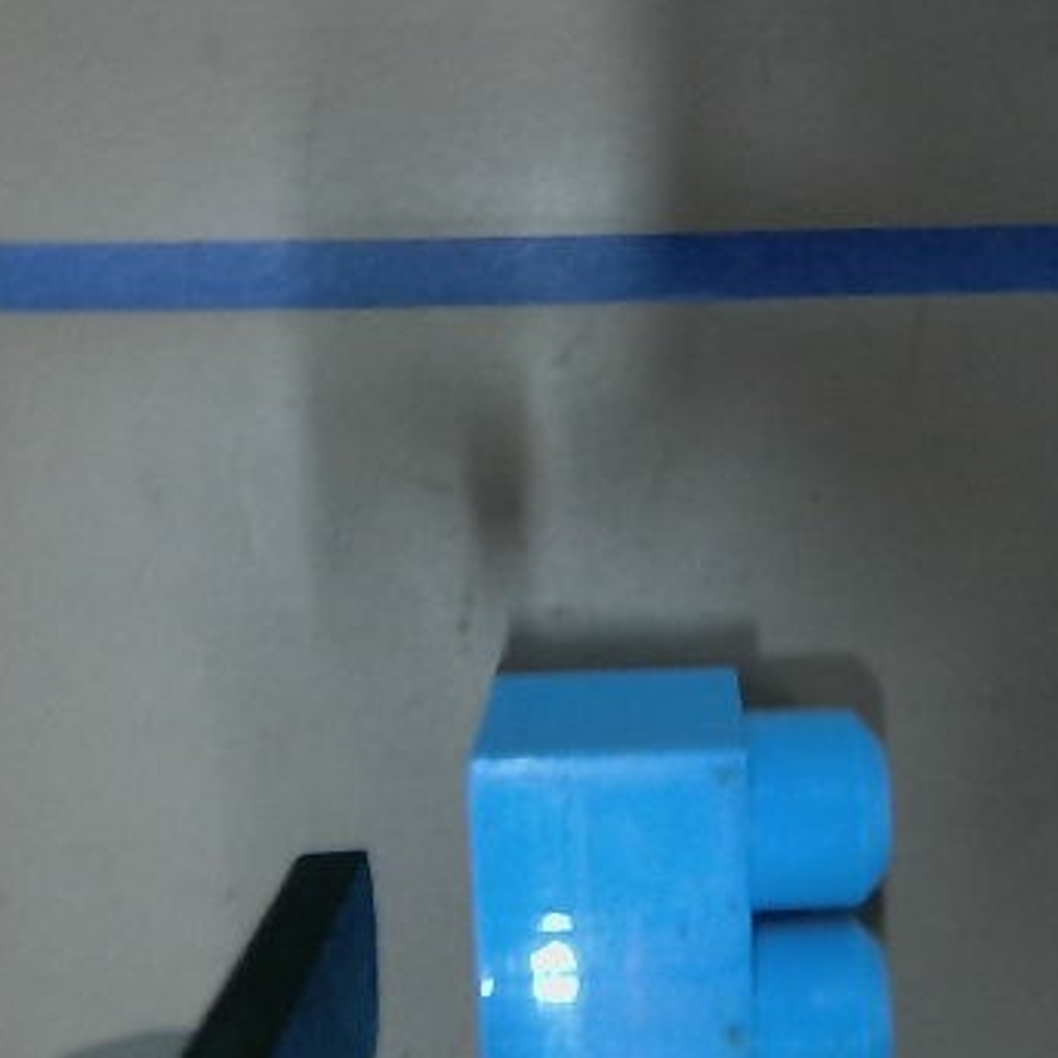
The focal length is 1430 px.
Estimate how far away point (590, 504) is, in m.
0.215
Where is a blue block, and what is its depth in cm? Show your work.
Location: (649, 815)
Endpoints: (476, 882), (877, 882)
Size in pixels = 877 − 476 = 401 px
True size ≈ 5.5 cm
Depth = focal length × true size / size in pixels = 1430 × 5.5 / 401 = 19.6 cm
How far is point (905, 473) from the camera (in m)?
0.215
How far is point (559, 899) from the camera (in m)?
0.192
